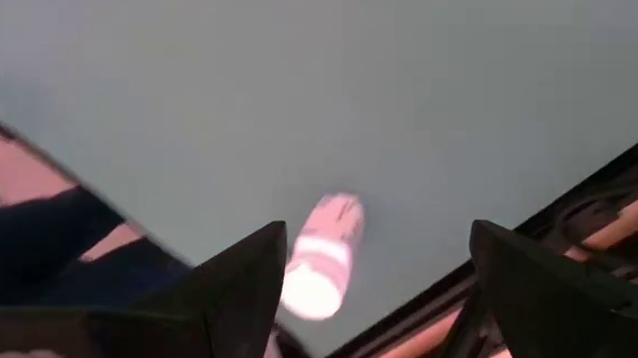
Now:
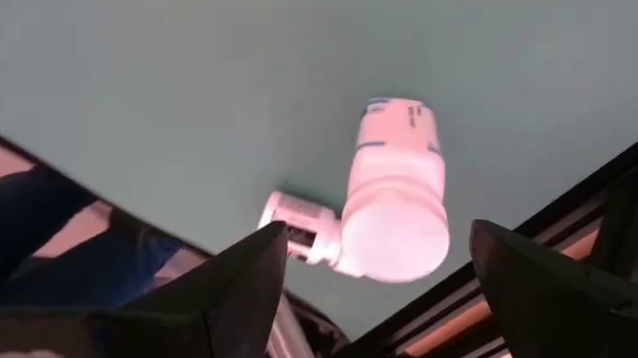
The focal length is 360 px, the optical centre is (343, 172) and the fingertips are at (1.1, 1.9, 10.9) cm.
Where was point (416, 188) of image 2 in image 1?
[327, 263]
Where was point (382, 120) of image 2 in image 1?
[321, 214]
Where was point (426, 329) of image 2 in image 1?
[373, 355]
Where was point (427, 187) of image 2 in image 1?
[337, 266]
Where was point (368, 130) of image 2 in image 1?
[312, 220]
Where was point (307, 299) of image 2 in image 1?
[288, 327]
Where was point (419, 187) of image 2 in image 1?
[330, 262]
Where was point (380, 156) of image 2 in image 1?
[310, 241]
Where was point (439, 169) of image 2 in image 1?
[347, 253]
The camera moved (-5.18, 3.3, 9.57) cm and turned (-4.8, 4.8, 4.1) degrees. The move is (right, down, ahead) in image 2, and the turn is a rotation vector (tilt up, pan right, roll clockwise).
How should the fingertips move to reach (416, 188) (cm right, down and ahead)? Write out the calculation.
Same point in image 1: (327, 263)
Lens distortion: small
With the camera's turn undone = (327, 263) rotated by (4.8, -4.8, -4.1) degrees = (303, 234)
Disparity in x = 303 - 416 = -113 px
Pixels from centre = 303 - 343 = -40 px
Depth = (focal length × move right - pixels from centre × move ahead) / disparity = (360 × (-5.18) - (-40) × 9.57) / (-113) = (-1864.8 - (-382.8)) / (-113) = -1482 / (-113) = 13.1 cm
Right of the camera = (x - centre x) × depth / focal length = (416 - 343) × 13.1 / 360 = 2.7 cm
Down from the camera = (y - centre y) × depth / focal length = (188 - 172) × 13.1 / 360 = 0.6 cm
Offset = (right, down, depth) - fingertips = (2.7, 0.6, 13.1) - (1.1, 1.9, 10.9) = (1.6, -1.3, 2.2) cm
Between the fingers? no
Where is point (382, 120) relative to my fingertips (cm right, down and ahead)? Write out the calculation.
Same point in image 1: (321, 214)
Lens distortion: small
With the camera's turn undone = (321, 214) rotated by (4.8, -4.8, -4.1) degrees = (293, 186)
Disparity in x = 293 - 382 = -89 px
Pixels from centre = 293 - 343 = -50 px
Depth = (focal length × move right - pixels from centre × move ahead) / disparity = (360 × (-5.18) - (-50) × 9.57) / (-89) = (-1864.8 - (-478.5)) / (-89) = -1386.3 / (-89) = 15.6 cm
Right of the camera = (x - centre x) × depth / focal length = (382 - 343) × 15.6 / 360 = 1.7 cm
Down from the camera = (y - centre y) × depth / focal length = (120 - 172) × 15.6 / 360 = -2.3 cm
Offset = (right, down, depth) - fingertips = (1.7, -2.3, 15.6) - (1.1, 1.9, 10.9) = (0.6, -4.2, 4.7) cm
Between the fingers? no
